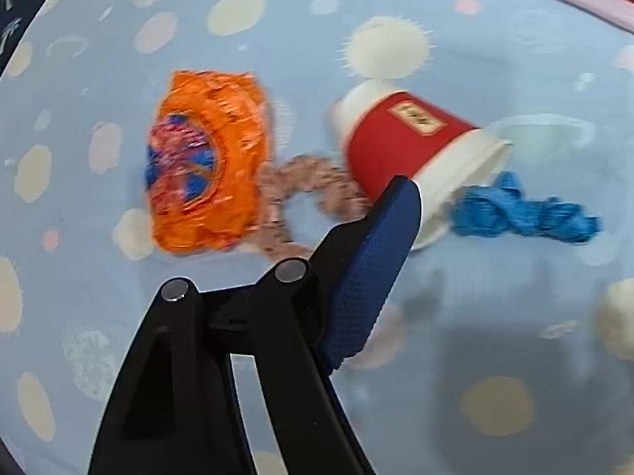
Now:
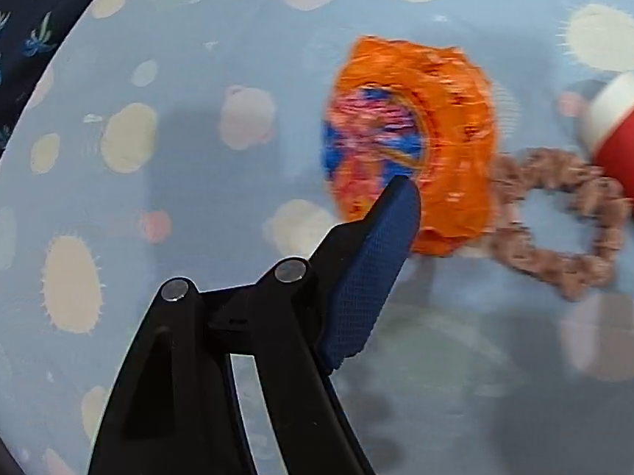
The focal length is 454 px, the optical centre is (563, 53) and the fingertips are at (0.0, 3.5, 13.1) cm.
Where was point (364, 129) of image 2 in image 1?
[173, 149]
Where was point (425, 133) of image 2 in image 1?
[215, 148]
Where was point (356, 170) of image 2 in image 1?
[168, 183]
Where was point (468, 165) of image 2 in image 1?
[241, 173]
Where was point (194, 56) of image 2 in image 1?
[73, 102]
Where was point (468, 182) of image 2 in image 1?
[240, 188]
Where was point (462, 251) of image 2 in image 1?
[241, 247]
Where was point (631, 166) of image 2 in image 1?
[364, 168]
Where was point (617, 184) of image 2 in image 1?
[355, 184]
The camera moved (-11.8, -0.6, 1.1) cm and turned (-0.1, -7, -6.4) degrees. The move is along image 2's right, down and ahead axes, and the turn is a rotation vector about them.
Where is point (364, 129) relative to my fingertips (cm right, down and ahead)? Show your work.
Match in image 1: (173, 149)
Lens distortion: too large to triangulate
Estimated depth ≈ 21.5 cm
Right of the camera ≈ -10.2 cm
Down from the camera ≈ 3.9 cm
Offset = (right, down, depth) − fingertips = (-10.2, 3.9, 21.5) − (0.0, 3.5, 13.1) = (-10.2, 0.4, 8.4) cm
Between the fingers? no
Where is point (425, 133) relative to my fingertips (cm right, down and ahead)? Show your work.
Match in image 1: (215, 148)
Lens distortion: too large to triangulate
Estimated depth ≈ 22.4 cm
Right of the camera ≈ -7.1 cm
Down from the camera ≈ 4.1 cm
Offset = (right, down, depth) − fingertips = (-7.1, 4.1, 22.4) − (0.0, 3.5, 13.1) = (-7.1, 0.6, 9.3) cm
Between the fingers? no
